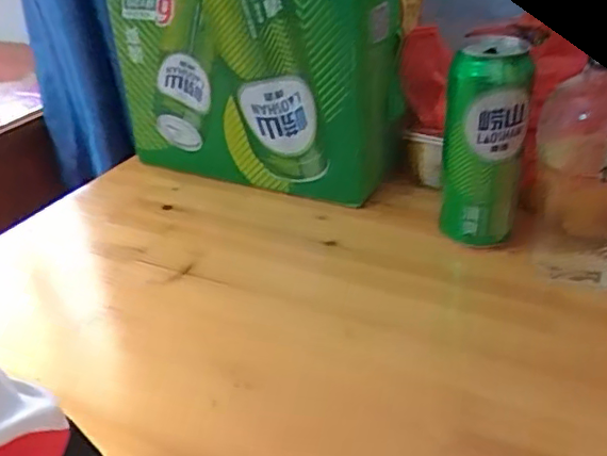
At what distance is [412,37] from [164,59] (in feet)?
0.827

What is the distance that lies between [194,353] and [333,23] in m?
0.310

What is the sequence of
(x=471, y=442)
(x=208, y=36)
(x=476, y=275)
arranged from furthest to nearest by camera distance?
(x=208, y=36)
(x=476, y=275)
(x=471, y=442)

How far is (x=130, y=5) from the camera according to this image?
2.118ft

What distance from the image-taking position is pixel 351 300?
0.492m

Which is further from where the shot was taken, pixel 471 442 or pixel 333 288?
pixel 333 288

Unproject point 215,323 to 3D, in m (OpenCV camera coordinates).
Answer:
(-0.065, 0.071, 0.469)

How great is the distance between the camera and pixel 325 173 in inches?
24.32

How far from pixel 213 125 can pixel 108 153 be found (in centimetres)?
29.1

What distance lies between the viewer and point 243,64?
65.4 cm

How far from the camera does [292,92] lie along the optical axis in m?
0.585

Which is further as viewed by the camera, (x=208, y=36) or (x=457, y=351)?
(x=208, y=36)

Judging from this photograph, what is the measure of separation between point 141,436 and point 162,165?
410 millimetres

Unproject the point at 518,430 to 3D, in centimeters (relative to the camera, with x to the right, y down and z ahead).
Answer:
(12.7, 12.0, 37.2)

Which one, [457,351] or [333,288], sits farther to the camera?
[333,288]

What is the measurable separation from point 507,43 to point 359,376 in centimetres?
27.4

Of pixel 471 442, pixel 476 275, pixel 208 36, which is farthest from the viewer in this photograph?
pixel 208 36

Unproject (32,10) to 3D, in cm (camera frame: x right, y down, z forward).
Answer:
(-36.5, -29.3, 85.1)

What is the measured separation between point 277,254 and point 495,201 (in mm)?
190

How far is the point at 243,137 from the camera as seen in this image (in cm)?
64.5

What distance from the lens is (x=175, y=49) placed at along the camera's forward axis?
2.054 ft

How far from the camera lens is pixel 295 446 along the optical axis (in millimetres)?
371

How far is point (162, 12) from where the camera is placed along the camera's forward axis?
2.036ft
